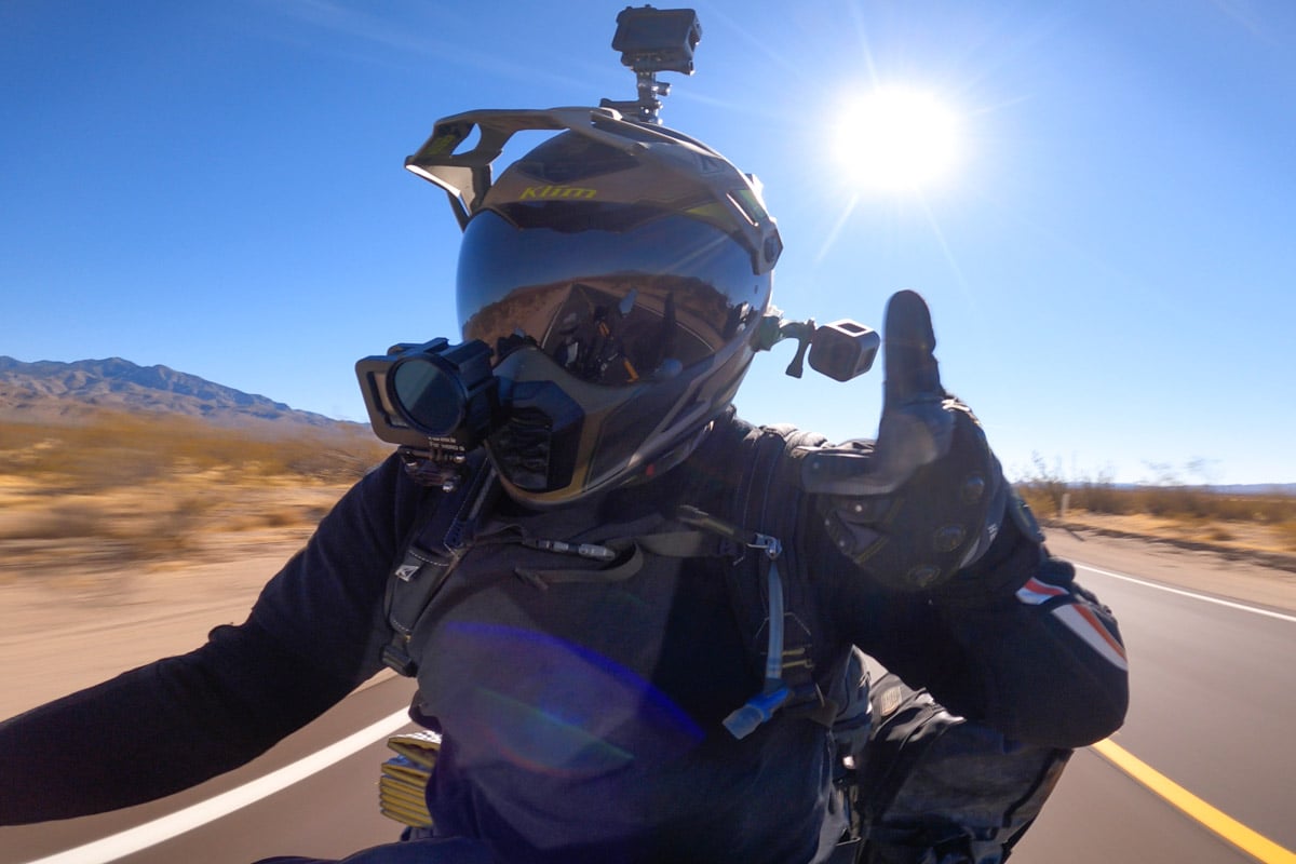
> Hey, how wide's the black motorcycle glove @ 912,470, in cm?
11.9 cm
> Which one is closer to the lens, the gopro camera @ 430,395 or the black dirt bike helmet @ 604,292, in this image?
the gopro camera
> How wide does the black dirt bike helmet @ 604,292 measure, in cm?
24.6 cm
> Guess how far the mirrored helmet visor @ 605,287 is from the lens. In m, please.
0.719 m
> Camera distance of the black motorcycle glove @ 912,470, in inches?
21.6 in
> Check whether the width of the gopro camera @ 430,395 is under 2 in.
no
